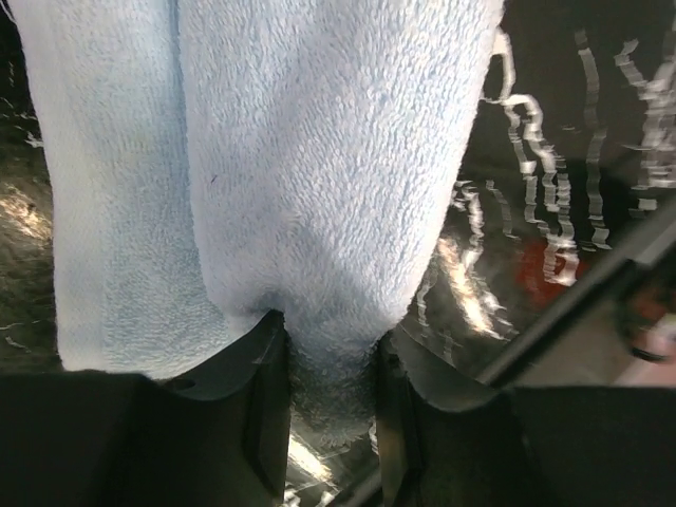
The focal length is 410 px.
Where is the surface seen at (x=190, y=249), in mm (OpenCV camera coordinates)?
(-51, -3, 140)

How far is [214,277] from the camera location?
0.398ft

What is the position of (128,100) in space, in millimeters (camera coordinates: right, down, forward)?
(-61, -45, 118)

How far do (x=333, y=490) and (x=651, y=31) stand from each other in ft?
1.03

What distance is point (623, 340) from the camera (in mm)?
333

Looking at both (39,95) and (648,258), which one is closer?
(39,95)

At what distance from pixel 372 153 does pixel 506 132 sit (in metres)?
0.13

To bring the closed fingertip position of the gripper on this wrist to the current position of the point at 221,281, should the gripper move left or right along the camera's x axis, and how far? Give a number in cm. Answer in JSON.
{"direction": "left", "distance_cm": 3.3}

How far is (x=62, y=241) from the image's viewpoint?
127mm

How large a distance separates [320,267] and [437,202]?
34mm

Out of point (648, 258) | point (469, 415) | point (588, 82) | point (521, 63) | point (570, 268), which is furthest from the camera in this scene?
point (648, 258)

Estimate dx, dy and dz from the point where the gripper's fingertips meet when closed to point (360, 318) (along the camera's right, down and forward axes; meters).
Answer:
(0.007, -0.003, -0.041)

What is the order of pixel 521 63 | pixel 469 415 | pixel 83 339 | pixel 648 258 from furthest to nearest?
pixel 648 258 > pixel 521 63 > pixel 83 339 > pixel 469 415

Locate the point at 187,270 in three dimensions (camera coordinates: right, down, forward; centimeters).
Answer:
(-5.2, 0.5, 14.1)

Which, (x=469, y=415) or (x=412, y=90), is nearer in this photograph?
(x=469, y=415)

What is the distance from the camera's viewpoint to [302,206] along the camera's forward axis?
10.2 centimetres

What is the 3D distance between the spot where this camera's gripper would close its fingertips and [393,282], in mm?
46

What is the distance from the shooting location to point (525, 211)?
22.9 cm

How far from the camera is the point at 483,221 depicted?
8.55 inches

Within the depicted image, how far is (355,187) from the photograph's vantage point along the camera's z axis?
0.10m

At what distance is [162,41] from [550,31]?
174 mm

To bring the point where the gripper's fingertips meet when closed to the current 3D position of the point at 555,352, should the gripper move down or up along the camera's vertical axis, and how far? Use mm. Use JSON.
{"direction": "down", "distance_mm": 50}

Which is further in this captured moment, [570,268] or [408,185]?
[570,268]

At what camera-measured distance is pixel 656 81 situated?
240 mm

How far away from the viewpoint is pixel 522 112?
0.20 metres

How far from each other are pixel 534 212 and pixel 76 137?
0.22 m

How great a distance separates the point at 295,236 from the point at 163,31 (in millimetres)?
71
